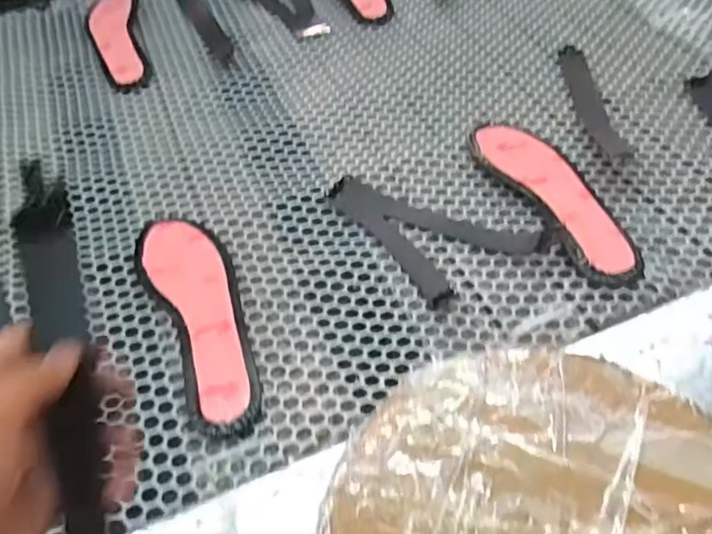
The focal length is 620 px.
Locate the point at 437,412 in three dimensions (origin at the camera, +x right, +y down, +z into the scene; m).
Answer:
(0.046, 0.081, 0.351)

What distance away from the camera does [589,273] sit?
51.2 cm

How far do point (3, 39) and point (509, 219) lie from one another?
2.424 feet

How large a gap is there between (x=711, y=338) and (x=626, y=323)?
57 millimetres

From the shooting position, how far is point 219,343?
1.659 feet

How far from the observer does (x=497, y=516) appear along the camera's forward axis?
1.037ft

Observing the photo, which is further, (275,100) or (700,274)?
(275,100)

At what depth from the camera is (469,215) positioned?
58.9cm

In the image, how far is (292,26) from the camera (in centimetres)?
83.0

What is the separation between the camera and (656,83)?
69.1 cm

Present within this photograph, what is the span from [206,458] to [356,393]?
11.9 cm

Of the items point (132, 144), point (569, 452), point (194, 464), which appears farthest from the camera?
point (132, 144)

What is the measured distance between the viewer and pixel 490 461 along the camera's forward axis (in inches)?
13.05

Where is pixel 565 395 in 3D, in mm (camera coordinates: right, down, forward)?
(117, 72, 350)

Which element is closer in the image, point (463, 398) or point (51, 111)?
point (463, 398)

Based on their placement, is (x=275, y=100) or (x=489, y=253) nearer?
(x=489, y=253)

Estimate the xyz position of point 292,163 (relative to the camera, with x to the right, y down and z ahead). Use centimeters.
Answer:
(-6.8, -11.1, 66.5)

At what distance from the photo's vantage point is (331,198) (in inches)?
24.19

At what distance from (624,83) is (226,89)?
1.517ft

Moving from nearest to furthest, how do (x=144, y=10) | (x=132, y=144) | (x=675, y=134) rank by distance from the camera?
(x=675, y=134), (x=132, y=144), (x=144, y=10)

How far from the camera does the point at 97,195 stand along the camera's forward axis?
0.649m

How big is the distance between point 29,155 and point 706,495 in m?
0.705

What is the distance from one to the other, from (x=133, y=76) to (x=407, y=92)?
34.3 cm
